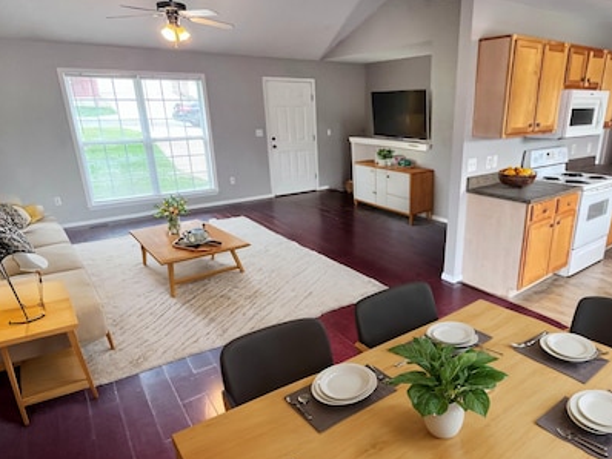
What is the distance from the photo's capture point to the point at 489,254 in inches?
137

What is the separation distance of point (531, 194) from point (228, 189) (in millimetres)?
5039

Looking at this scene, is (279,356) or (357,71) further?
(357,71)

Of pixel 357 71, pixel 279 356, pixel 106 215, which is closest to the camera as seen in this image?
pixel 279 356

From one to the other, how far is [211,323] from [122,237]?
2.89 m

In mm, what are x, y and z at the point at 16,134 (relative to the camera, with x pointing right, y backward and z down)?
(-3536, -5822, -1174)

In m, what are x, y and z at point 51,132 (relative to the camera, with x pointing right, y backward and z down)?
(-3.22, -5.98, -1.24)

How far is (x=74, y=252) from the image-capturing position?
406 centimetres

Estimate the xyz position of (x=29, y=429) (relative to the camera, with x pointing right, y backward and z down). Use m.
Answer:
(-1.44, -2.43, 1.08)

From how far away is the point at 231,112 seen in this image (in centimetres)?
694

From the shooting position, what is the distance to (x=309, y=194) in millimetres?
7785

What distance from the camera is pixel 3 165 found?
5833 mm

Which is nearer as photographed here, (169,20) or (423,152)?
(169,20)

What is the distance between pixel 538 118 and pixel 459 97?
0.76 metres

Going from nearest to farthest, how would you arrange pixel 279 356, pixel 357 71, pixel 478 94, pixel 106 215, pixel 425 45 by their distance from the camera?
pixel 279 356
pixel 478 94
pixel 425 45
pixel 106 215
pixel 357 71

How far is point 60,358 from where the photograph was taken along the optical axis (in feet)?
9.83

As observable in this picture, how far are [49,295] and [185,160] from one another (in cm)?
421

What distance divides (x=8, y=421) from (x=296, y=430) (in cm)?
209

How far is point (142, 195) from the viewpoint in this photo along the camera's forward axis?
6704 millimetres

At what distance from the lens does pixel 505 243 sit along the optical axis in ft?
10.9

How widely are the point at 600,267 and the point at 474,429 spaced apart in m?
3.75

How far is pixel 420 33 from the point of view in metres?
5.18
